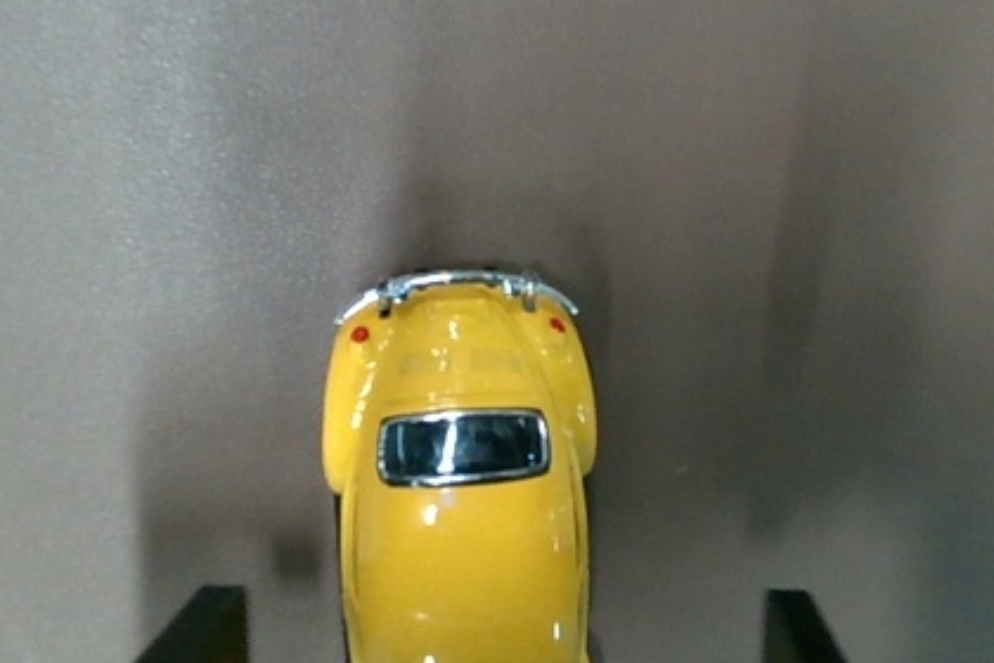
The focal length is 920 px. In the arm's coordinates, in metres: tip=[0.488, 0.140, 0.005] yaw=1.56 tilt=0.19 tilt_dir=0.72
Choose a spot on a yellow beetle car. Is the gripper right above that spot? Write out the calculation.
Yellow beetle car: at (467, 569)
Where the gripper would land: (508, 615)
Error right in the picture ≈ -0.006 m
Error up in the picture ≈ 0.025 m
Picture right, in the arm's axes = (cos(yaw), sin(yaw)) = (cos(1.56), sin(1.56)) = (0.011, 1.000)
Picture up, in the arm's axes = (-sin(yaw), cos(yaw)) = (-1.000, 0.011)
Move = error right × picture right + error up × picture up = -0.006 × (0.011, 1.000) + 0.025 × (-1.000, 0.011) = (-0.025, -0.006) m
Goal = tip + move = (0.488, 0.140) + (-0.025, -0.006) = (0.463, 0.134) m
Distance to move = √((-0.025)² + (-0.006)²) = 0.026 m
Lined up (within 0.02 m)? 0.026 ≥ 0.02, so no
